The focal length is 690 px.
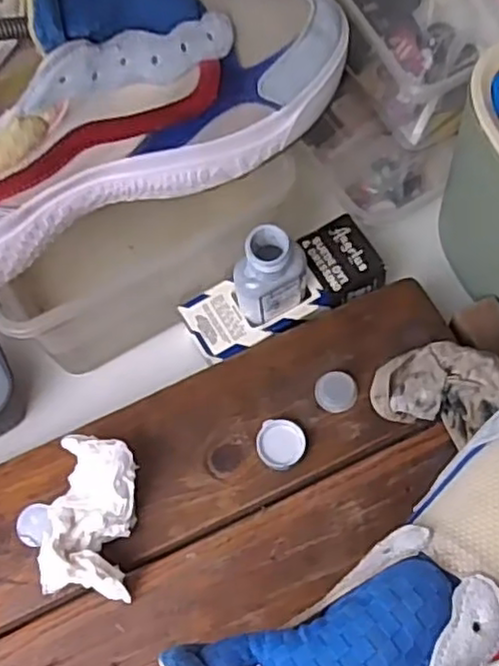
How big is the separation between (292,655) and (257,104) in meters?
0.31

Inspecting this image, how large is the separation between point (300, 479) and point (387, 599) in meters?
0.21

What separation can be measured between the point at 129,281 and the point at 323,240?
0.14 m

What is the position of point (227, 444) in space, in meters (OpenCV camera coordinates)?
(-0.013, 0.075, 0.440)

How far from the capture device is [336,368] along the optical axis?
453 millimetres

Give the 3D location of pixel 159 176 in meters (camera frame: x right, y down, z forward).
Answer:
(-0.050, -0.084, 0.424)

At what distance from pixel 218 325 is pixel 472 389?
0.585 feet

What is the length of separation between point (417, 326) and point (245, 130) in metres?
0.16

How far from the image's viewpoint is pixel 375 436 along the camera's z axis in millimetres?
434

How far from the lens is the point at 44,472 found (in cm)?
44.4

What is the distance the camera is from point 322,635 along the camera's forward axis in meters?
0.22

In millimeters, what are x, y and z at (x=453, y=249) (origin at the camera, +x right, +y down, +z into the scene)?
(149, -55, 510)

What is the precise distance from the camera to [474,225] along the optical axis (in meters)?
0.48

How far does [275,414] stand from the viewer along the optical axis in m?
0.45

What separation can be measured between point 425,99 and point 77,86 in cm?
27.0

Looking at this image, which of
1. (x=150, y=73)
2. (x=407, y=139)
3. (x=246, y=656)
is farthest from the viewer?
(x=407, y=139)

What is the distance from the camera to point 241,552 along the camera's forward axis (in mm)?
412

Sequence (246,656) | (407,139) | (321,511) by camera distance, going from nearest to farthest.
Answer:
(246,656), (321,511), (407,139)

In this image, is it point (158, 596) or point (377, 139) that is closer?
point (158, 596)

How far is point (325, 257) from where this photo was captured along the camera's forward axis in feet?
1.65

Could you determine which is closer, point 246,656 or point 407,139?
point 246,656

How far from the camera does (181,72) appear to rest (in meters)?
0.39

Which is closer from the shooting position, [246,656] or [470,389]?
[246,656]
